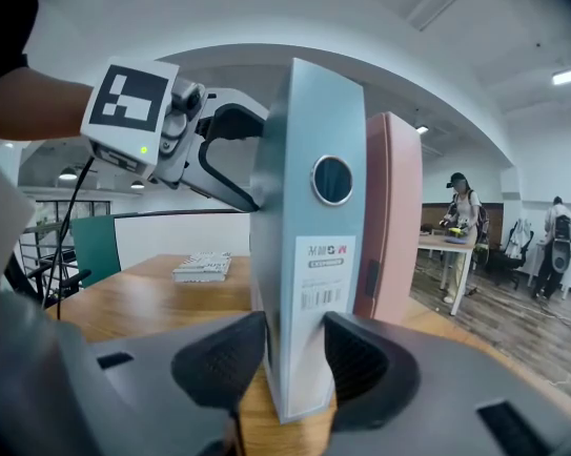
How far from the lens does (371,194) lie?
0.434ft

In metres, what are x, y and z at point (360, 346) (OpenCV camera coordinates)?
(0.038, 0.061, 0.064)

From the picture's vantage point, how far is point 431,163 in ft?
10.759

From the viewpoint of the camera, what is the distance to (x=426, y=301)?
146.6 cm

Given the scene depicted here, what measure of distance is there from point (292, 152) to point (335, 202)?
0.128 ft

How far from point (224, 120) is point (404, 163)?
0.642ft

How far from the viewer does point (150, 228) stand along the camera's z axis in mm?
731

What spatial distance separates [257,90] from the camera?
268.2 centimetres

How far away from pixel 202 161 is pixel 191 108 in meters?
0.050

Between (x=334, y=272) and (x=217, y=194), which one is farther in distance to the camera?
(x=217, y=194)

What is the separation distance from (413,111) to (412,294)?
3.747 metres

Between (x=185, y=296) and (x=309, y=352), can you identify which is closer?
(x=309, y=352)

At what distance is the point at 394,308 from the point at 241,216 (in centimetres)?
73.2

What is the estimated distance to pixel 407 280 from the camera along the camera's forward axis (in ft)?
0.451

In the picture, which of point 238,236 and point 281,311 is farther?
point 238,236

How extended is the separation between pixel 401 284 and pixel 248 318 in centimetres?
14.9

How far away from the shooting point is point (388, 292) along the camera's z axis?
0.426ft

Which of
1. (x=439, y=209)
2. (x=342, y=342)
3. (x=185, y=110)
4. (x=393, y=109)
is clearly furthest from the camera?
(x=439, y=209)

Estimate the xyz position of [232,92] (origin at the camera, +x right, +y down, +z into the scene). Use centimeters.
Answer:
(-5.9, -14.7, 14.0)

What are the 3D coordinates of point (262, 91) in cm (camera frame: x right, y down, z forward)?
(-51.0, -281.5, 270.9)

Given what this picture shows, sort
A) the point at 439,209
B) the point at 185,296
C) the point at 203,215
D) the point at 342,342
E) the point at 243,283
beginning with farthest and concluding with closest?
the point at 439,209 → the point at 203,215 → the point at 243,283 → the point at 185,296 → the point at 342,342

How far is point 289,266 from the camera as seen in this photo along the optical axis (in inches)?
3.67

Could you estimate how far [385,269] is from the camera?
12.4cm
